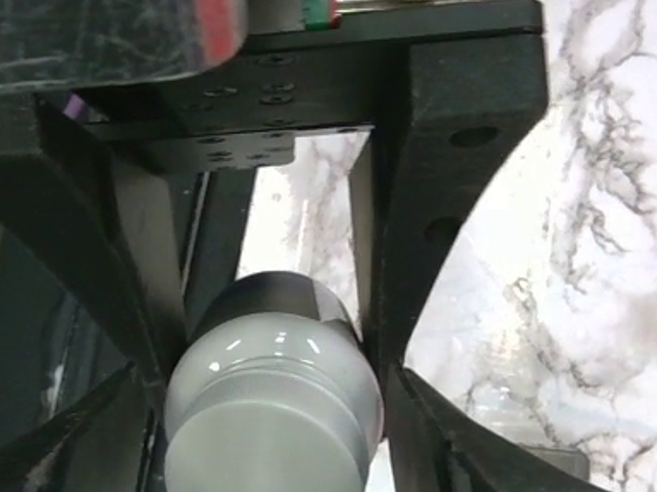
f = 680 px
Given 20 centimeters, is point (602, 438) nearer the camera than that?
nope
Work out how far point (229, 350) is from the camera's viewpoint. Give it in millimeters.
145 millimeters
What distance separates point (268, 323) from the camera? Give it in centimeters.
14.9 centimeters
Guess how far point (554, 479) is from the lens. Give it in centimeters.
8.5 centimeters
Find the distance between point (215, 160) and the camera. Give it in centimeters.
17.5 centimeters
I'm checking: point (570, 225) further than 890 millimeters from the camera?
nope
